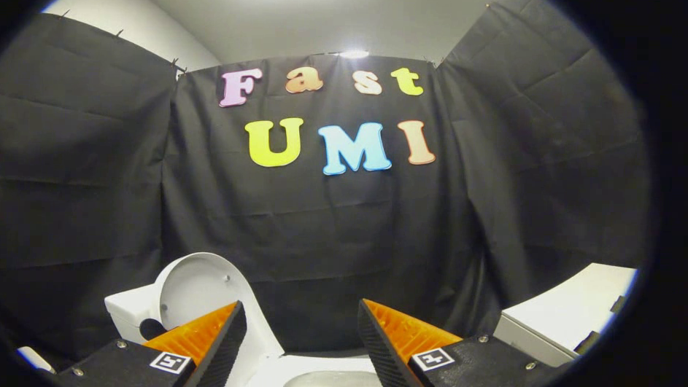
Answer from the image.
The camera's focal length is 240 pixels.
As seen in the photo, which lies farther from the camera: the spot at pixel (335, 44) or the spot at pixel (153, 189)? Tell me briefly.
The spot at pixel (335, 44) is more distant.

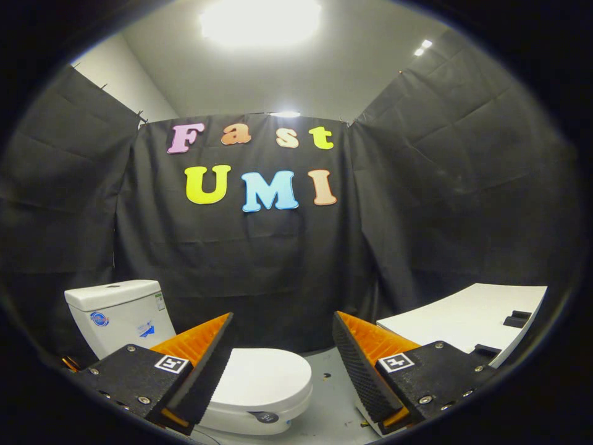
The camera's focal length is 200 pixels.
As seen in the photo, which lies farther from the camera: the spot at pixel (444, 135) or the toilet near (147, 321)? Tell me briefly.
The spot at pixel (444, 135) is more distant.

